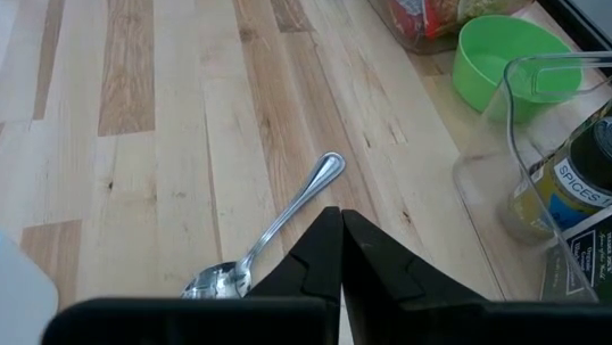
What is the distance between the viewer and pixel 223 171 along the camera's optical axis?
0.302 metres

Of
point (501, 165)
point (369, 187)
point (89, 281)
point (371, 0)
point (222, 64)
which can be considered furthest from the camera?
point (371, 0)

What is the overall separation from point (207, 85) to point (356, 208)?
18.2 centimetres

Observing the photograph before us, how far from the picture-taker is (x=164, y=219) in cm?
27.6

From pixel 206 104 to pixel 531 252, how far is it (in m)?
0.301

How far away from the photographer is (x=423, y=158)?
12.99 inches

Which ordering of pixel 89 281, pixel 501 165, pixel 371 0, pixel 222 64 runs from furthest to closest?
1. pixel 371 0
2. pixel 222 64
3. pixel 501 165
4. pixel 89 281

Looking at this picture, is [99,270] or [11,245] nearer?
[11,245]

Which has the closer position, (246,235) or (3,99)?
(246,235)

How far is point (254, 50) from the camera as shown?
0.383 m

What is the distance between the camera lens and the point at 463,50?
1.136 ft

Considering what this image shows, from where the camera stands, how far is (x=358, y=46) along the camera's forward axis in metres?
0.403

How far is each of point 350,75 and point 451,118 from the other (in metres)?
0.108

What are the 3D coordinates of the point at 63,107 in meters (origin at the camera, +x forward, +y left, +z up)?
(0.320, 0.212, 0.057)

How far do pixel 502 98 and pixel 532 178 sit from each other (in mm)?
73

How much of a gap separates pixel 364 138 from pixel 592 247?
0.601 ft

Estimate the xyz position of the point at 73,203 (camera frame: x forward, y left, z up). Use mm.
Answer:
(275, 173, -23)

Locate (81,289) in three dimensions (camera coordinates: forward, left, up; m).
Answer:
(0.244, 0.148, -0.077)

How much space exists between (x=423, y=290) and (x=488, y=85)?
322mm

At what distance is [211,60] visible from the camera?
1.208 feet

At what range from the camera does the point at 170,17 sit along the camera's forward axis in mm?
398

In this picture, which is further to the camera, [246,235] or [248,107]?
[248,107]

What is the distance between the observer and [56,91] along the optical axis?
32.9 cm
